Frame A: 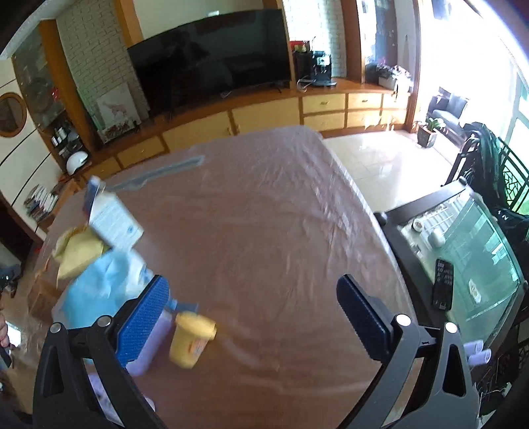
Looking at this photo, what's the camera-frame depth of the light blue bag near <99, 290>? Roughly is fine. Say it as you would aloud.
Fourteen centimetres.
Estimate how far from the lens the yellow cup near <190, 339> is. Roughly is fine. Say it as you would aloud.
Fourteen centimetres.
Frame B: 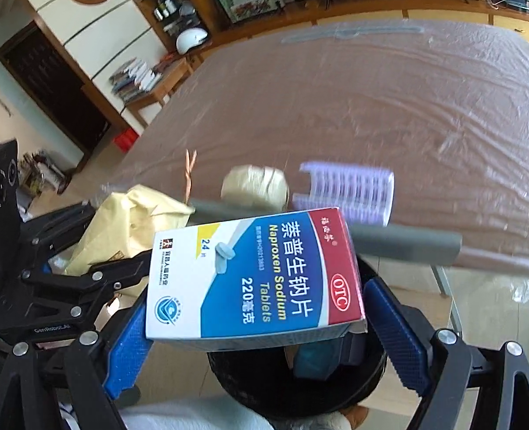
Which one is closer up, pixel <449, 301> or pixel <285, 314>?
Pixel <285, 314>.
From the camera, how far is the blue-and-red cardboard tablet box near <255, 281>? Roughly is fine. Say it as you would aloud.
Nine centimetres.
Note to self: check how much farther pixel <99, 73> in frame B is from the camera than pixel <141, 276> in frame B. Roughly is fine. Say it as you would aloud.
One hundred thirty-eight centimetres.
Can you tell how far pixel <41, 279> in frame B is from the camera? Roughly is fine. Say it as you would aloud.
Eleven centimetres.
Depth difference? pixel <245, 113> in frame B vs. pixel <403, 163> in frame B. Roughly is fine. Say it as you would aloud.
Thirteen centimetres.
